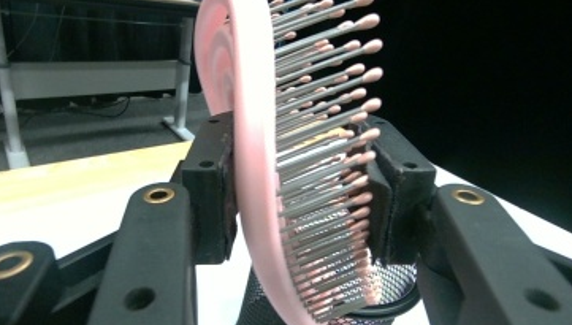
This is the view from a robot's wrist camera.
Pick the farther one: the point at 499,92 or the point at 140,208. point at 499,92
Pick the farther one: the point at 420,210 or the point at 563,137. point at 563,137
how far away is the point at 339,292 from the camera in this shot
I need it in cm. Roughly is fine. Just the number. 10
